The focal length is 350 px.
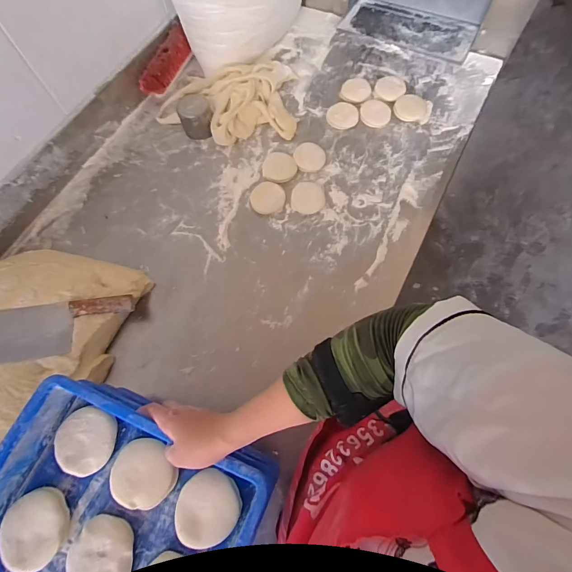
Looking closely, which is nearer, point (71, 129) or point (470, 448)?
point (470, 448)

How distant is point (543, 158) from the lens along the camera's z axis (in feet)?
5.931

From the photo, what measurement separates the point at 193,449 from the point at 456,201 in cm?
171.2

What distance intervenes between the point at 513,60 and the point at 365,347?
264.3 centimetres

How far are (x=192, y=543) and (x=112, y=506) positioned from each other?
11.1 centimetres

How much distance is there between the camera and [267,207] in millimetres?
774

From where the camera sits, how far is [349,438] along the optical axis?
0.446 metres

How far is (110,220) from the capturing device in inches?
30.92

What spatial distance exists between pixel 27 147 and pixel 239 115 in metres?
0.456

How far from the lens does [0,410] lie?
1.917 ft

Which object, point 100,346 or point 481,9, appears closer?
point 100,346

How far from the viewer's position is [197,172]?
829mm

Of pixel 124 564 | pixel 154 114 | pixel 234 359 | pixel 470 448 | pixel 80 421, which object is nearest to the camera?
pixel 470 448

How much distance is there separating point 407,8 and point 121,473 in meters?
1.326

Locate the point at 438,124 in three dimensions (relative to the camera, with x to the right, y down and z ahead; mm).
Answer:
(372, -394, 853)

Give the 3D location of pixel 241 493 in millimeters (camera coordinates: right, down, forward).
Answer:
(-54, 250, 422)

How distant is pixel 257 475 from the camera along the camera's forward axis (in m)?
0.383

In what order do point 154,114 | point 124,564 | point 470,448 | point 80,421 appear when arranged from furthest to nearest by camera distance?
point 154,114
point 80,421
point 124,564
point 470,448

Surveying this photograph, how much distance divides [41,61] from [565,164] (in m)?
2.172

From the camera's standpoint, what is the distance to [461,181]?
1717mm

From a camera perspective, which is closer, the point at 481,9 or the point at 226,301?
the point at 226,301

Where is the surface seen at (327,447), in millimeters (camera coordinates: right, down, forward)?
(54, 211, 459)

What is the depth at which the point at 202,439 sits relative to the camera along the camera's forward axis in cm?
37.4
